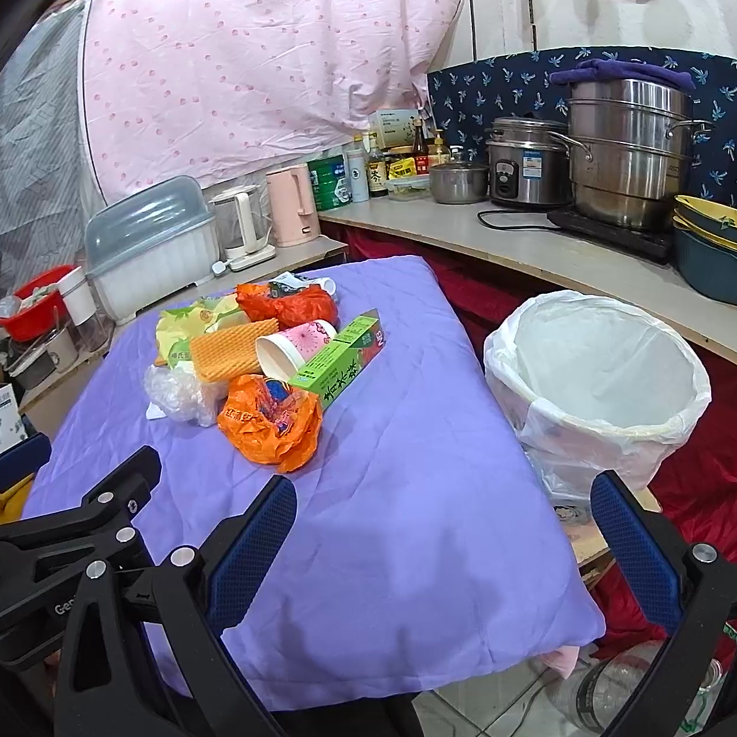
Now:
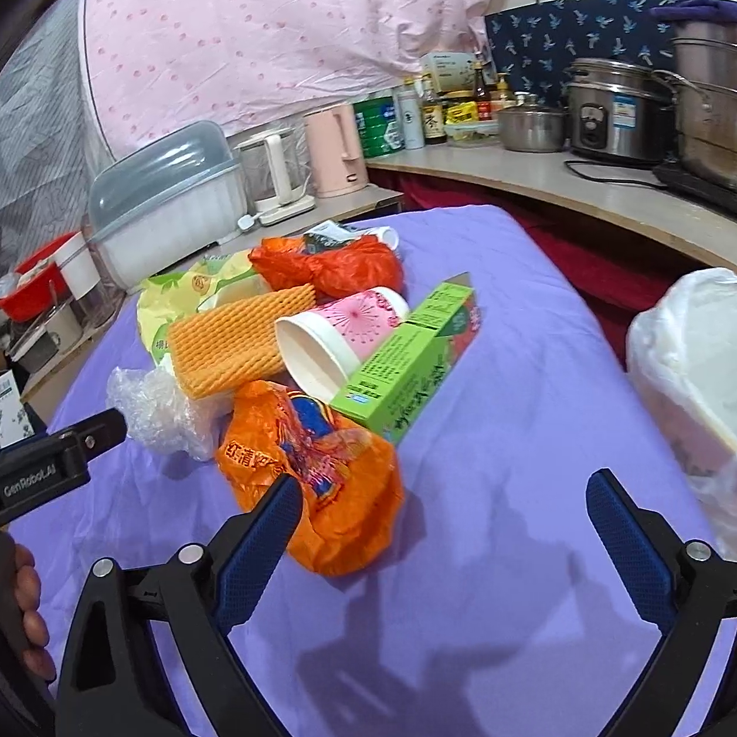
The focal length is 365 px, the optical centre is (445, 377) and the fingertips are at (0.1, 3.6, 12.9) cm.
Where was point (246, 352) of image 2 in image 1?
[237, 358]
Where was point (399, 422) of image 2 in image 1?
[327, 395]
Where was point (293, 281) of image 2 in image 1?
[264, 315]
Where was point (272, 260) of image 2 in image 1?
[251, 301]
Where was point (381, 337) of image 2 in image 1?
[318, 348]
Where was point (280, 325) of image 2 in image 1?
[259, 341]
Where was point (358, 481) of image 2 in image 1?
[300, 417]
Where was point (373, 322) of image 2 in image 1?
[314, 340]
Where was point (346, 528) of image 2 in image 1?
[293, 439]
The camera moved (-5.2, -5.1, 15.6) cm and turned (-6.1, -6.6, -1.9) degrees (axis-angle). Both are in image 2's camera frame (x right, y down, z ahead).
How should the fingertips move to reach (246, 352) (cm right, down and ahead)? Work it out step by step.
Match in image 1: (237, 358)
Lens distortion: too large to triangulate
Depth: about 22.2 cm
Right of the camera: about -13.6 cm
Down from the camera: about -1.7 cm
Offset = (right, down, depth) - fingertips = (-13.6, -1.7, 22.2) - (0.1, 3.6, 12.9) = (-13.7, -5.3, 9.3) cm
Between the fingers? no
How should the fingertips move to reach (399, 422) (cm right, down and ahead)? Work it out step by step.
Match in image 1: (327, 395)
Lens distortion: small
With the camera's turn undone = (327, 395) rotated by (6.1, 6.6, 1.9) degrees = (372, 353)
Parallax in y = 353 - 422 = -69 px
Pixels from centre = 353 - 377 = -24 px
Depth = (focal length * move down - pixels from centre * move ahead) / parallax = (365 * (-5.1) - (-24) * 15.6) / (-69) = (-1861.5 - (-374.4)) / (-69) = -1487.1 / (-69) = 21.6 cm
Right of the camera = (x - centre x) * depth / focal length = (399 - 445) * 21.6 / 365 = -2.7 cm
Down from the camera = (y - centre y) * depth / focal length = (422 - 377) * 21.6 / 365 = 2.7 cm
Offset = (right, down, depth) - fingertips = (-2.7, 2.7, 21.6) - (0.1, 3.6, 12.9) = (-2.8, -0.9, 8.7) cm
Between the fingers? no
